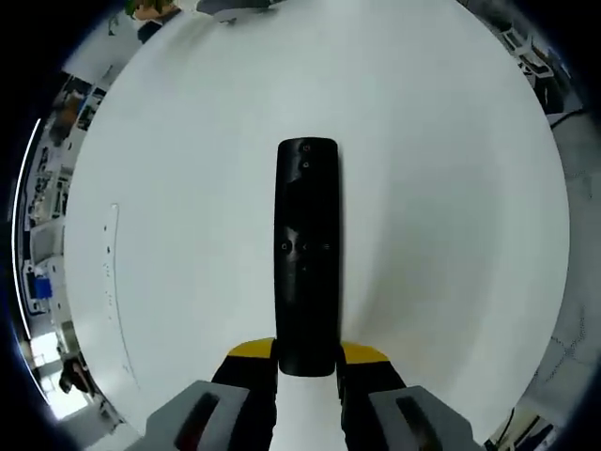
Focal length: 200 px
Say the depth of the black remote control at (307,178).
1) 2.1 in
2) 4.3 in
2
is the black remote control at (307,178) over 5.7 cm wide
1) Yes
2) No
2
